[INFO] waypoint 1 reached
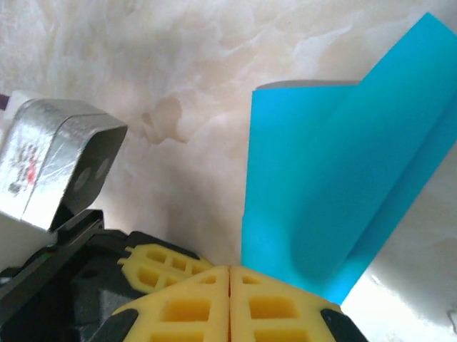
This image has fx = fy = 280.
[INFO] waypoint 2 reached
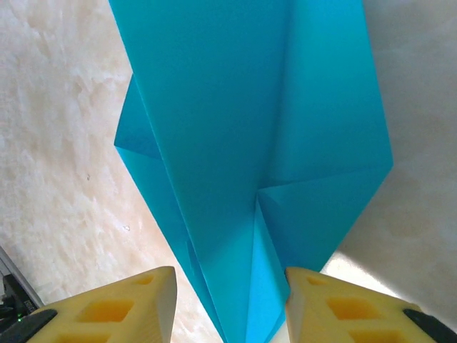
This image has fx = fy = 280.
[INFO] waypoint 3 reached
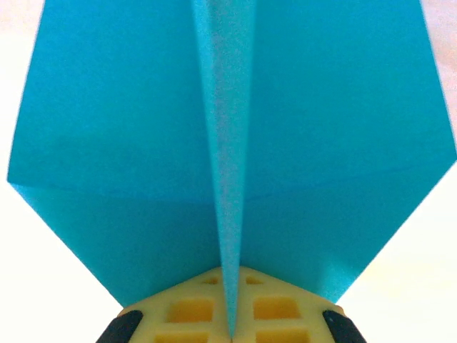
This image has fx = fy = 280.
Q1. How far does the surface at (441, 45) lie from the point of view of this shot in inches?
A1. Around 3.3 inches.

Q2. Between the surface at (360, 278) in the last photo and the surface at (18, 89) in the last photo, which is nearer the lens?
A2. The surface at (18, 89) in the last photo is closer.

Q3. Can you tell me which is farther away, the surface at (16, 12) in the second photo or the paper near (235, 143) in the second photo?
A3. It's the surface at (16, 12) in the second photo.

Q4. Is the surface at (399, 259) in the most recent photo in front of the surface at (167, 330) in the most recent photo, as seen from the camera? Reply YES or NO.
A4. NO

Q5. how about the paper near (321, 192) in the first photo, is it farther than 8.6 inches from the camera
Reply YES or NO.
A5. NO

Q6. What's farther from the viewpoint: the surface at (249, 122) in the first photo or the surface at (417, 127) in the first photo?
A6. The farther one is the surface at (249, 122) in the first photo.

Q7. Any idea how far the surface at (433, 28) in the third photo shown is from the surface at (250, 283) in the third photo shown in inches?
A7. Best guess: 3.6 inches.

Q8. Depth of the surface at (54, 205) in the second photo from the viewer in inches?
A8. That's 10.6 inches.

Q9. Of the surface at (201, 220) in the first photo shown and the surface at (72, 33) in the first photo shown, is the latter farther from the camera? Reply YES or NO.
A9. YES

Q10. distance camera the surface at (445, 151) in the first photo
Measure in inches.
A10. About 3.2 inches from the camera.

